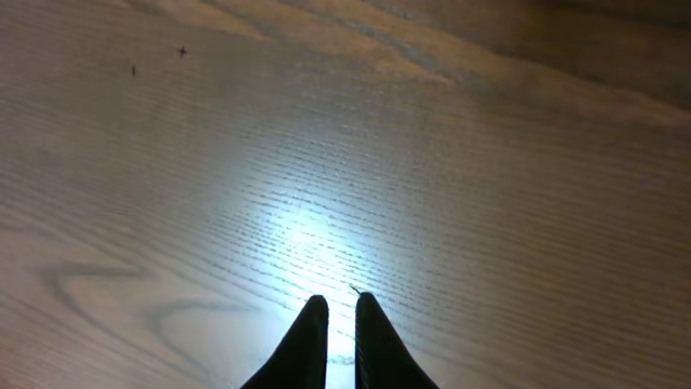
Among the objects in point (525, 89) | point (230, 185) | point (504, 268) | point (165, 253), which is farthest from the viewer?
point (165, 253)

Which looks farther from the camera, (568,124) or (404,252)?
(404,252)

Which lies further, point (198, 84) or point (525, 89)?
point (198, 84)

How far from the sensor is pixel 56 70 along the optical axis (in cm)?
23.6

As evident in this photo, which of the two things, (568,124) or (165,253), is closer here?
(568,124)

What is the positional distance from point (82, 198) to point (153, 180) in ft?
0.216

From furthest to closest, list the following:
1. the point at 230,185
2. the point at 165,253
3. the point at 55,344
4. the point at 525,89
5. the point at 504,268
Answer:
the point at 55,344 > the point at 165,253 > the point at 230,185 > the point at 504,268 > the point at 525,89

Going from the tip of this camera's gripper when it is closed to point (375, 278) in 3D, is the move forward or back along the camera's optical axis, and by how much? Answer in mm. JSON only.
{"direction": "forward", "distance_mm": 131}

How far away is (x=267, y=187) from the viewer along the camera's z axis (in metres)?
0.226

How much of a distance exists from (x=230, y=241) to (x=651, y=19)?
0.263 meters

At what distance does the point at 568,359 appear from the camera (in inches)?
8.39

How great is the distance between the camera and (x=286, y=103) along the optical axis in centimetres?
21.0

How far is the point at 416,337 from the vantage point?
0.230 m

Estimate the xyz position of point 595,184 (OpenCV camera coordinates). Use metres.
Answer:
(0.136, -0.005, 0.187)

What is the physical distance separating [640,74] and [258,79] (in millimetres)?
201

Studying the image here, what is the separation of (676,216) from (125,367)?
1.307 feet

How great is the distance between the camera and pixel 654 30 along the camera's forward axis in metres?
0.165

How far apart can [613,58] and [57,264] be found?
15.70 inches

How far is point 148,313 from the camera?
0.273 meters

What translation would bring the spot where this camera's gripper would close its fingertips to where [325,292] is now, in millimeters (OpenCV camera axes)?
(-11, 32, 141)

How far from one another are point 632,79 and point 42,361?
0.483m

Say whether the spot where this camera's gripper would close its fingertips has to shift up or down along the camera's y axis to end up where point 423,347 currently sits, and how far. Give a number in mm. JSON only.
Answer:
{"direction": "down", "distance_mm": 67}

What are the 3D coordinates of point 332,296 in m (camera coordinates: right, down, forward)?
(-0.007, 0.070, 0.236)

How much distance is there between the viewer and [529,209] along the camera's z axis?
19.7cm

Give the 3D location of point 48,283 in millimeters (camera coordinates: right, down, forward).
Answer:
(-243, 75, 287)

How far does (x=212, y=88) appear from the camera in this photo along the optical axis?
216mm

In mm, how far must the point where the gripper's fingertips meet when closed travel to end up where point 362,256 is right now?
130
